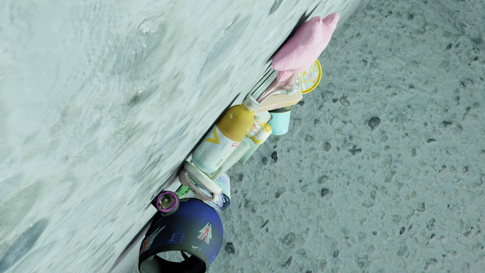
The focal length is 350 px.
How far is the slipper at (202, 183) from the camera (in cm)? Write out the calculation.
Edge pixels: (181, 170), (217, 199)
Actual span across the line of sight ≈ 11.5 cm
Apparent span = √((217 - 181)² + (199 - 170)²) = 46 px
Depth = focal length × actual span / apparent span = 350 × 11.5 / 46 = 87.5 cm
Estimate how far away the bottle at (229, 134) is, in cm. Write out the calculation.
Edge pixels: (255, 100), (198, 168)
Actual span across the line of sight ≈ 19.3 cm
Apparent span = √((255 - 198)² + (168 - 100)²) = 89 px
Depth = focal length × actual span / apparent span = 350 × 19.3 / 89 = 75.9 cm
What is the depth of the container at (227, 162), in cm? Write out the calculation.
Edge pixels: (209, 178), (248, 142)
Actual span across the line of sight ≈ 13.6 cm
Apparent span = √((248 - 209)² + (178 - 142)²) = 53 px
Depth = focal length × actual span / apparent span = 350 × 13.6 / 53 = 89.8 cm
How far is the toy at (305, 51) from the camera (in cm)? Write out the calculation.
Edge pixels: (337, 12), (277, 80)
Actual span across the line of sight ≈ 19.5 cm
Apparent span = √((337 - 277)² + (80 - 12)²) = 91 px
Depth = focal length × actual span / apparent span = 350 × 19.5 / 91 = 75.0 cm
